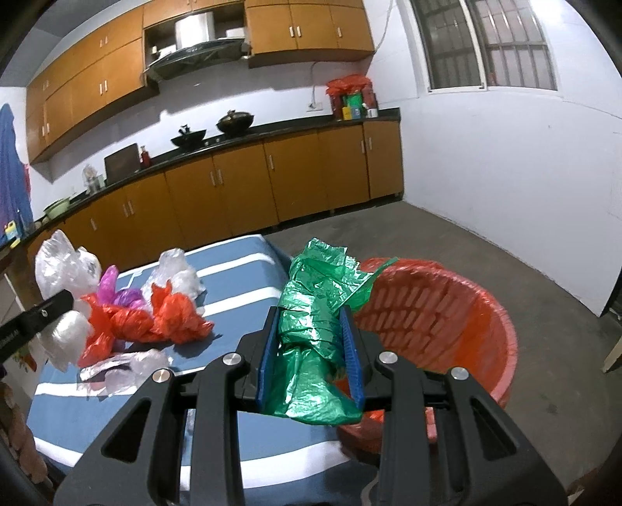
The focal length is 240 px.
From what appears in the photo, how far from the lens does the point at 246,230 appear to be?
5.943ft

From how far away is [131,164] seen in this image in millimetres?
1668

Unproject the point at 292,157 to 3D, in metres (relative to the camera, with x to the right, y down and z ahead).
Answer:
(-0.140, -0.708, 1.671)

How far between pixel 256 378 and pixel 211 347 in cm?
25.0

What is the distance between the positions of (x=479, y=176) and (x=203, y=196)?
1.910 meters

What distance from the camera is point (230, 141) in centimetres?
149.8

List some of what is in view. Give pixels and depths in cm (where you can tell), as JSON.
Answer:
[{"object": "purple bag", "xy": [117, 292]}, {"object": "concrete floor", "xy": [502, 276], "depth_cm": 96.2}, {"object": "red-lined basket", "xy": [447, 323], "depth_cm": 34.1}, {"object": "red bag", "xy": [159, 318], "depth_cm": 25.7}, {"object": "crumpled green plastic bag", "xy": [315, 311], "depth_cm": 11.0}]

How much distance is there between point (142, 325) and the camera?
0.872ft

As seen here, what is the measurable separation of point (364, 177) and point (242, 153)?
993mm

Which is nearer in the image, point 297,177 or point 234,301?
point 234,301

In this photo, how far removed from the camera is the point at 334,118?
6.843 ft

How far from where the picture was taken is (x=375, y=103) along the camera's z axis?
1.900m

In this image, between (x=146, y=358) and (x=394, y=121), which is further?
(x=394, y=121)

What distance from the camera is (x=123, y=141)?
1.575 metres

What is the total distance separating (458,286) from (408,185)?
1893 mm

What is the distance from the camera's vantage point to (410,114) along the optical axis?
1596 millimetres

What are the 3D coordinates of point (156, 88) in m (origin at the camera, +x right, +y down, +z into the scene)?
(-1.386, -1.476, 1.427)
